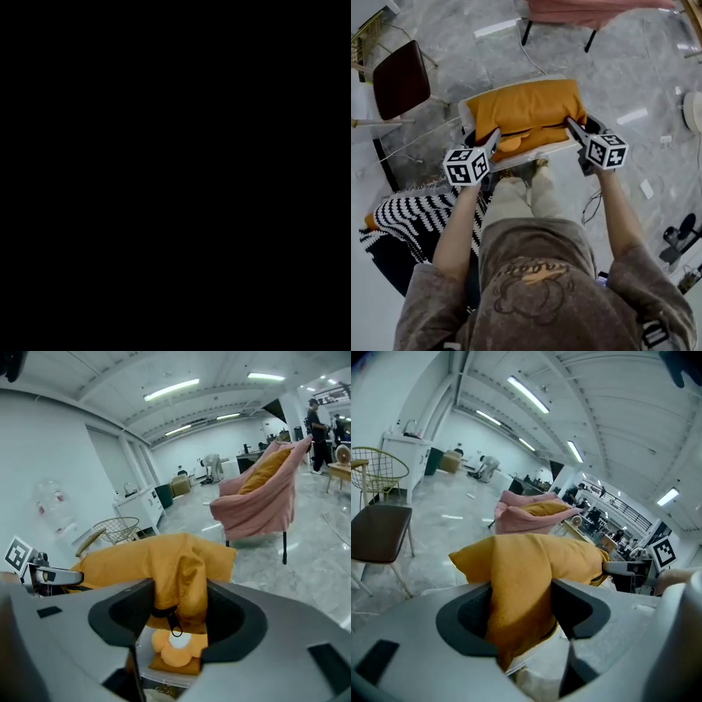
Q: Is the pink armchair at (261, 498) or the surface at (256, 572) the nearer one? Reply in plain English.
A: Looks like the pink armchair at (261, 498).
Q: Which of the surface at (223, 441) and the surface at (87, 445) is at the greater distance from the camera? Reply in plain English.
A: That's the surface at (223, 441).
Q: Which is at a greater distance from the camera, the surface at (221, 431) or the surface at (205, 495)? Reply in plain English.
A: Probably the surface at (221, 431).
Q: Between the pink armchair at (261, 498) and the surface at (223, 441), what's the distance? Round it. Reply in plain English.
A: 5.5 m
Q: Let me know the depth of the surface at (135, 457). Round it. Reply in plain English.
A: 3.5 m or so.
Q: Compute the norm of the vector from the surface at (205, 495) to the surface at (135, 457). Round it. Reply in plain English.
A: It comes to 2.9 m.
